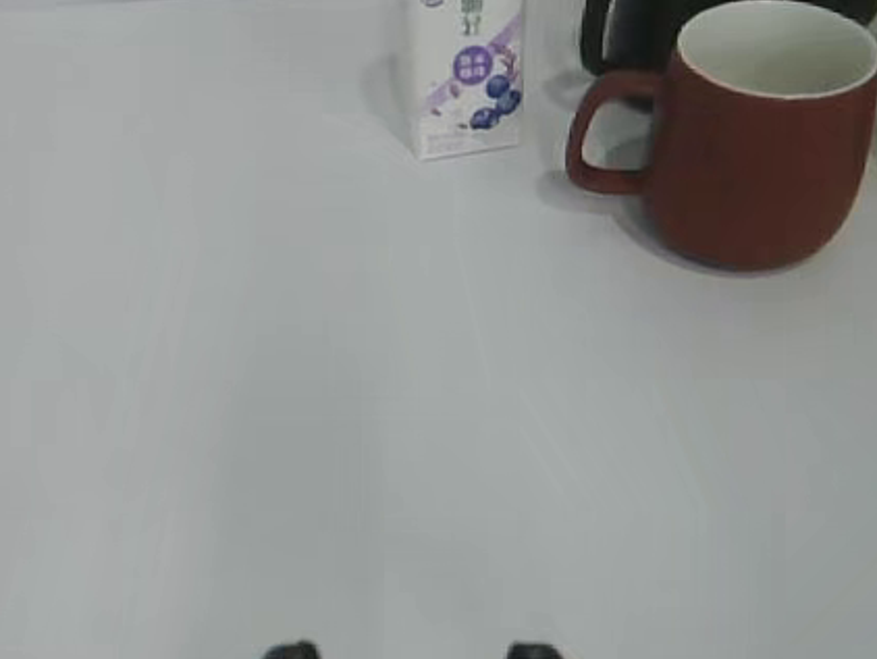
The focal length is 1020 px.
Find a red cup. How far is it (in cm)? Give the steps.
Position in the image: (788, 196)
Opposite edges: (589, 91), (865, 160)
Span in the image = √((865 − 589)² + (160 − 91)²) = 284 px
Physical span ≈ 11.4 cm
Distance from the camera = focal length × physical span / span in the image = 1020 × 11.4 / 284 = 40.9 cm
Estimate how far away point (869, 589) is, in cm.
33.4
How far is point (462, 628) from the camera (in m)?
0.331
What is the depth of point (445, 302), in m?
0.438
